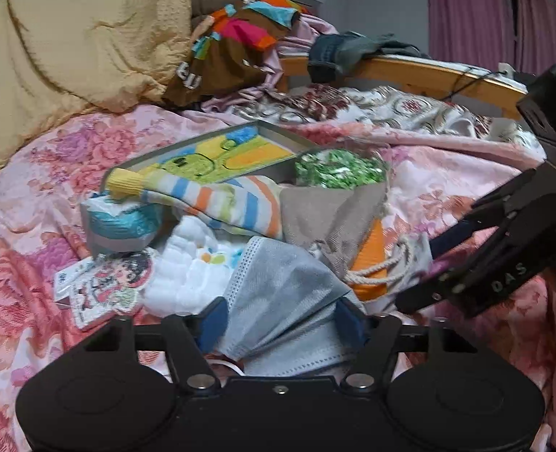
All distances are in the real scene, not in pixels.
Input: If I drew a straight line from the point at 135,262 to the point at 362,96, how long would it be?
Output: roughly 53.0 cm
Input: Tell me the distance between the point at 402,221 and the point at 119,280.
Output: approx 31.2 cm
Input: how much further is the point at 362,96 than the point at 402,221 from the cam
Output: The point at 362,96 is 20.9 cm farther back.
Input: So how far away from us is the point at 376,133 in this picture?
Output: About 43.4 cm from the camera.
